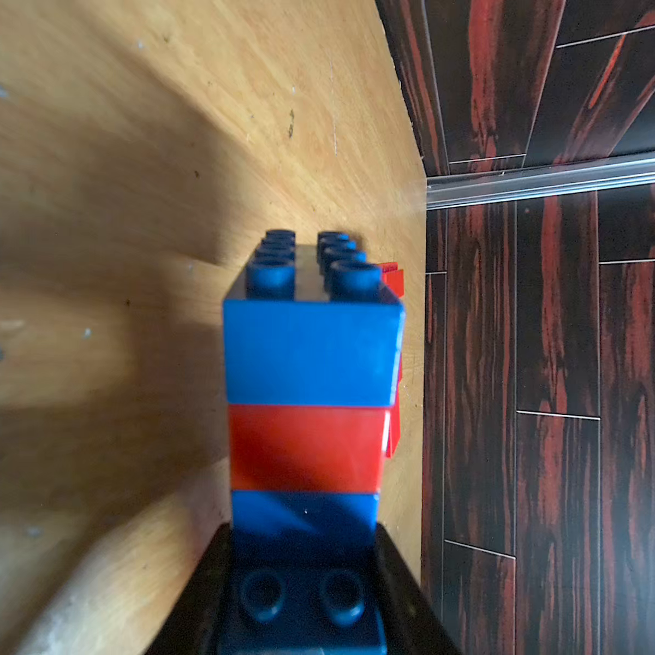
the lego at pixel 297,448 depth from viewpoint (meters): 0.075
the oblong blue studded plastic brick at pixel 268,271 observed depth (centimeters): 6.8
